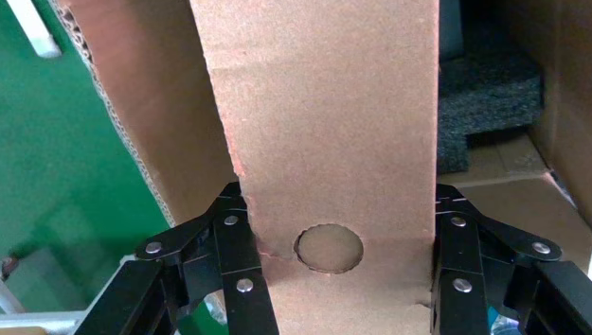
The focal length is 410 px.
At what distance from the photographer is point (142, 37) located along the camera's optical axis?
0.275m

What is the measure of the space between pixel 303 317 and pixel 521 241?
7.2 centimetres

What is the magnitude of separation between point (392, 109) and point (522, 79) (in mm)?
305

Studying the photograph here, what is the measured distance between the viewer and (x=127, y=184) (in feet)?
4.697

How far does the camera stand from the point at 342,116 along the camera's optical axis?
0.105m

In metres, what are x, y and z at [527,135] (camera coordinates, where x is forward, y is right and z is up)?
(0.423, 0.242, 0.033)

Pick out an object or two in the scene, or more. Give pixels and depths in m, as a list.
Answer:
- small box [321,89]: 0.102 m

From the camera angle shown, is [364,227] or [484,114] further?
[484,114]

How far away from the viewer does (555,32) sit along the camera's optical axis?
1.032 ft

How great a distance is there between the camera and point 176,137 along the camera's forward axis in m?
0.297

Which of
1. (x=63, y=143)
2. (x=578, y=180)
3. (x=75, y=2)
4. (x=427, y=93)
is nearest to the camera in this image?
(x=427, y=93)

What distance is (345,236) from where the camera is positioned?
122 millimetres

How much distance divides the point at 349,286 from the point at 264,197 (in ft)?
0.135

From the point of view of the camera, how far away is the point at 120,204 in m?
1.501

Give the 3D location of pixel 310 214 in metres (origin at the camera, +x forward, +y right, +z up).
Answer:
(0.120, 0.004, -0.014)

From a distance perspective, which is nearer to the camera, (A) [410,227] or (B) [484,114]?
(A) [410,227]

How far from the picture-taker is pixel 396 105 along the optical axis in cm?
10.2

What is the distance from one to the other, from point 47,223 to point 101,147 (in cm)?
51.8
